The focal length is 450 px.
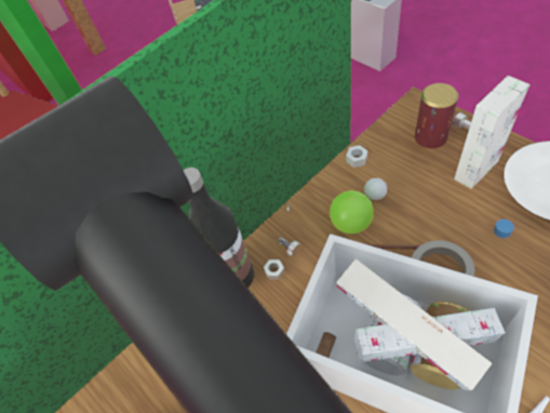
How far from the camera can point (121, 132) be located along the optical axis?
0.284 m

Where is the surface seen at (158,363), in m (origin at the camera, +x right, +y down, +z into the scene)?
(-0.072, 0.097, 0.276)

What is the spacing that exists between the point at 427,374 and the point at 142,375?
464mm

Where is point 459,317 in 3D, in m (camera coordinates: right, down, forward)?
(0.257, 0.155, 0.644)

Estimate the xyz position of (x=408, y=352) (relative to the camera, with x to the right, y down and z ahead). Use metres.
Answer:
(0.190, 0.208, 0.651)

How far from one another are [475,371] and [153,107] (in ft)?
2.139

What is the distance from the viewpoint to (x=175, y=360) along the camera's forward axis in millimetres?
267

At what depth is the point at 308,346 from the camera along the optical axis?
0.758 meters

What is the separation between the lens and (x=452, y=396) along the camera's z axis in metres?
0.688

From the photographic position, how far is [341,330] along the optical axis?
2.516 ft

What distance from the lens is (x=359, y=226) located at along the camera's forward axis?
0.830 metres

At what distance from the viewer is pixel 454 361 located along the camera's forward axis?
609 mm

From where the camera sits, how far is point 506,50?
2044 millimetres

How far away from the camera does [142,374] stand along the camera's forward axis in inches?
30.26
